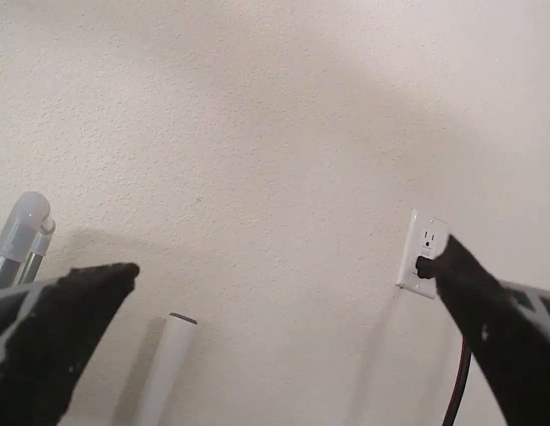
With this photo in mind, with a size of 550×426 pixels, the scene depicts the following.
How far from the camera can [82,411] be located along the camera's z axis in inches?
19.90

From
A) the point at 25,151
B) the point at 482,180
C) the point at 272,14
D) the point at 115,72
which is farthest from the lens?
the point at 482,180

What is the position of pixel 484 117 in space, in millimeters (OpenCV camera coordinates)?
(344, -152, 772)

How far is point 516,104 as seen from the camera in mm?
807

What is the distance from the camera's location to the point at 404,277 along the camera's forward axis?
26.51 inches

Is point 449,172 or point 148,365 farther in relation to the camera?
point 449,172

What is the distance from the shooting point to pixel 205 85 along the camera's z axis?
595 millimetres

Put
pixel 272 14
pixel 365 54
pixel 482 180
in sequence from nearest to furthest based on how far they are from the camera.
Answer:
pixel 272 14, pixel 365 54, pixel 482 180

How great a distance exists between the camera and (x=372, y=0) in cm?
71.4

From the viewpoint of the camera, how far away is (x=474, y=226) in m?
0.736

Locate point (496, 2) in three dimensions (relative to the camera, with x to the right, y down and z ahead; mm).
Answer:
(408, -379, 826)

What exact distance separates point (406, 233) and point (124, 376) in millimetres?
405

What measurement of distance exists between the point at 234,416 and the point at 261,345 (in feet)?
0.275

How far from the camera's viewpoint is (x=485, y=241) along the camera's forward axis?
2.435 ft

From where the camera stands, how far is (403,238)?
0.683 meters

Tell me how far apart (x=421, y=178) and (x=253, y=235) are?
0.275m

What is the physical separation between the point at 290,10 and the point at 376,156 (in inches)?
9.47

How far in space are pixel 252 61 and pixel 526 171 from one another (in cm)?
50.7

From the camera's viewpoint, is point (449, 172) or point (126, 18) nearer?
point (126, 18)

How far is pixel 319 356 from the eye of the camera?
615 mm

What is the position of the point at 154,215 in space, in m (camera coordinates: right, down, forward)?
(-0.136, 0.005, 0.554)

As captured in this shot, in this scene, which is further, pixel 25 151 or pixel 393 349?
pixel 393 349

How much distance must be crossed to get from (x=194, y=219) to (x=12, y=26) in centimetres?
30.3
